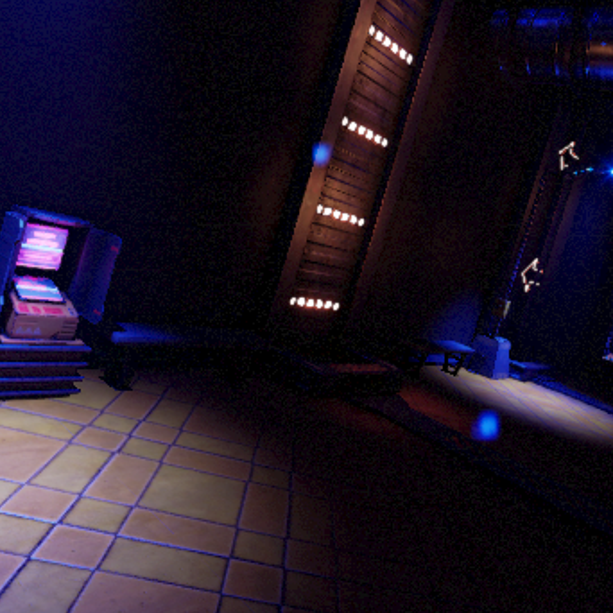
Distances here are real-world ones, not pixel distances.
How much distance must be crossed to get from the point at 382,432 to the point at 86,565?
4968mm

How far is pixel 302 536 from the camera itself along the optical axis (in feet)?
17.7

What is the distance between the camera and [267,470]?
653cm

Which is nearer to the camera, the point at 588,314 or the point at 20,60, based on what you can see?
the point at 20,60

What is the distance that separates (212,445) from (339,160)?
5.84 meters

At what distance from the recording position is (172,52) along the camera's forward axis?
7.99 m

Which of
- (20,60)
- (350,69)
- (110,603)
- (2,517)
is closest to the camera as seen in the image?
(110,603)

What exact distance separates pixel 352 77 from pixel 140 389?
608 centimetres

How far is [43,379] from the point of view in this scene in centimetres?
681

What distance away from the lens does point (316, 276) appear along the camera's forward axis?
36.0 feet

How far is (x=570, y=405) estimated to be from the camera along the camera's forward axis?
14.2 meters

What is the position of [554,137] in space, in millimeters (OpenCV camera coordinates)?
(7537, -5139, 16138)

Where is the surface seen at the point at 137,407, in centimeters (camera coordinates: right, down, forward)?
(-195, 118, 734)

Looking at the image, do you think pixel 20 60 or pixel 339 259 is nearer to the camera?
pixel 20 60

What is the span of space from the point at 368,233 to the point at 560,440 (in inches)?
218

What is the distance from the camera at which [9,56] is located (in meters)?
6.84

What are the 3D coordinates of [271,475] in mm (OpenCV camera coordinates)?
(-320, 1799, 6424)

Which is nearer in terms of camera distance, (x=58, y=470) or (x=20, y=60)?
(x=58, y=470)

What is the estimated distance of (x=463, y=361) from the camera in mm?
13967

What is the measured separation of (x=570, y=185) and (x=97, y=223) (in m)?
14.8

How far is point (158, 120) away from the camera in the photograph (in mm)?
8189

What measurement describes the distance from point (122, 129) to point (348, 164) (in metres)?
4.21

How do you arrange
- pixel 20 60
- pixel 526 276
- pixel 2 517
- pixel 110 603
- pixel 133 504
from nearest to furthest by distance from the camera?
pixel 110 603 < pixel 2 517 < pixel 133 504 < pixel 20 60 < pixel 526 276
